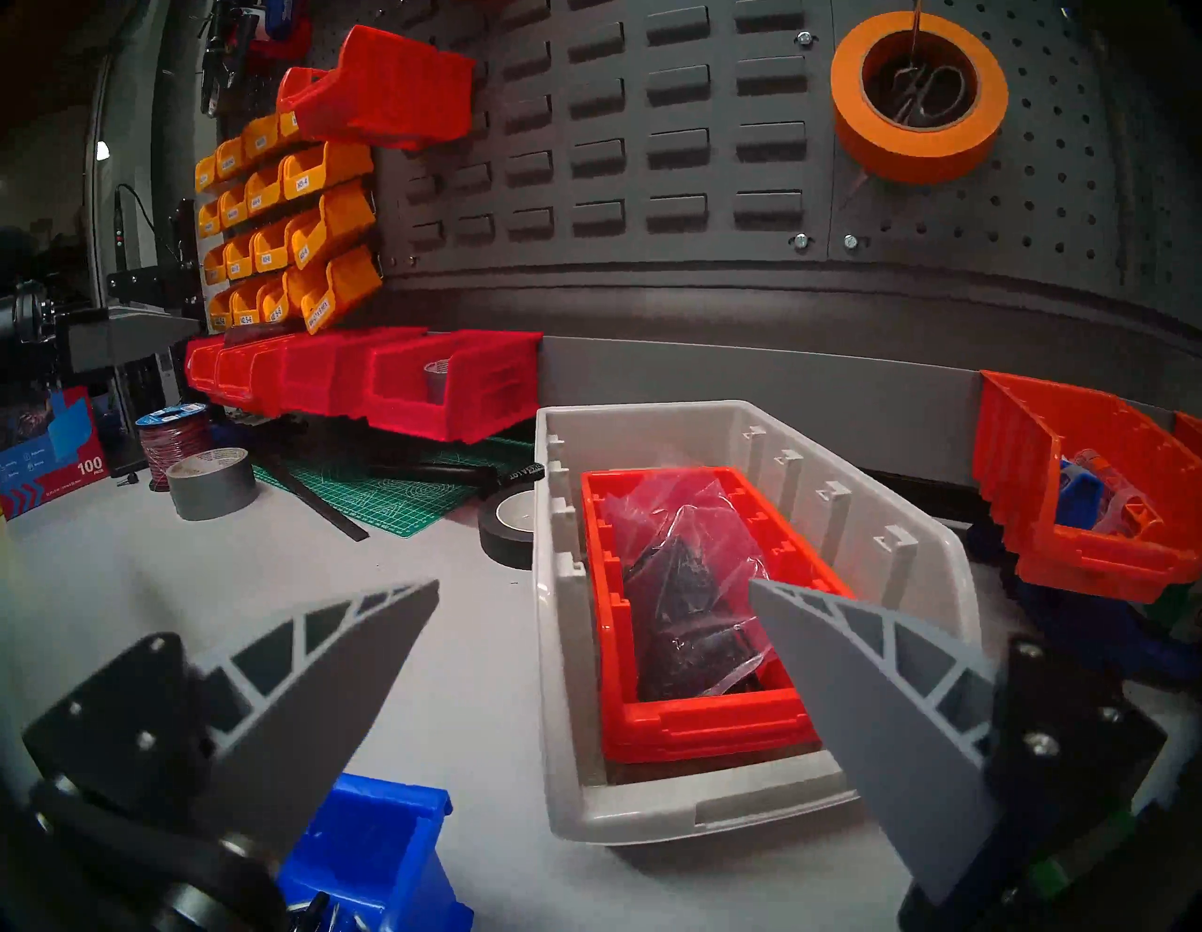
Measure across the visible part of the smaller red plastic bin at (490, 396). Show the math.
Physical span ≈ 15.2 cm
Edges: (365, 382), (537, 389)
Apparent span = sqrt((537 - 365)^2 + (389 - 382)^2) = 172 px
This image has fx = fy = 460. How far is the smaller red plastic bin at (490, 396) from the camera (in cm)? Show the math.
Distance = focal length * physical span / apparent span = 460 * 15.2 / 172 = 40.7 cm
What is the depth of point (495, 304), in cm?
50.8
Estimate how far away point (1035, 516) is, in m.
0.18
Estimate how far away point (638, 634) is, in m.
0.22
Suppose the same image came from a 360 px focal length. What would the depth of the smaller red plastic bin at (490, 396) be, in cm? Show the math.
Distance = focal length * physical span / apparent span = 360 * 15.2 / 172 = 31.8 cm
